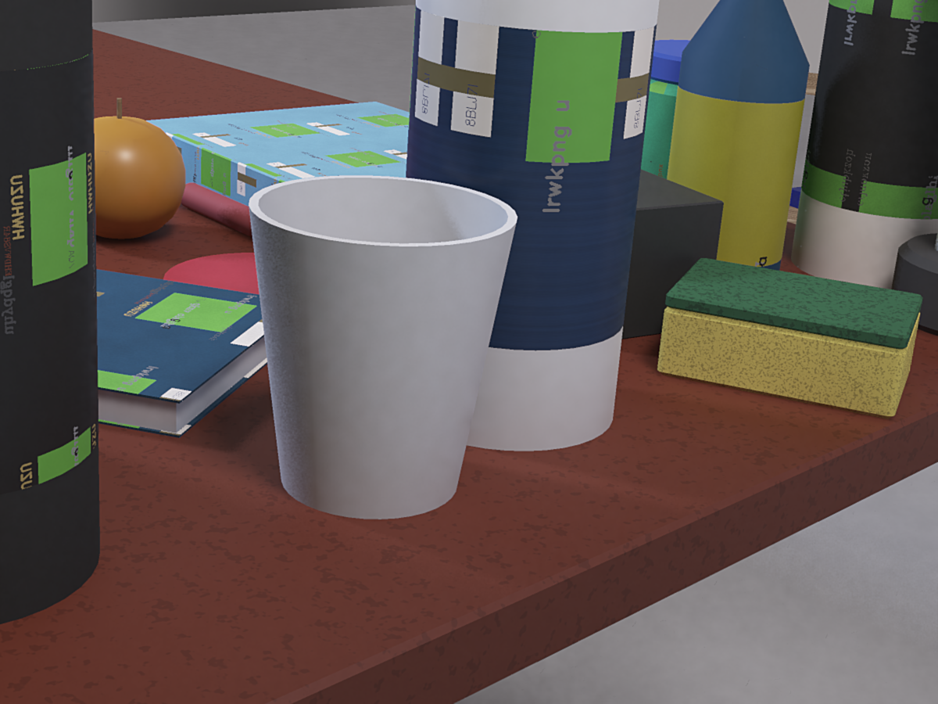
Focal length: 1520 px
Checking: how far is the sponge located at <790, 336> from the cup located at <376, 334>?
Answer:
That's roughly 8.8 in.
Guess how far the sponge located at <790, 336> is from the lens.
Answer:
I'd say 24.6 in.
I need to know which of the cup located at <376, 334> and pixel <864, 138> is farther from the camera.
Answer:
Pixel <864, 138> is farther.
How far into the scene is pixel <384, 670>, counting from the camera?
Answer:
Its depth is about 16.8 in.
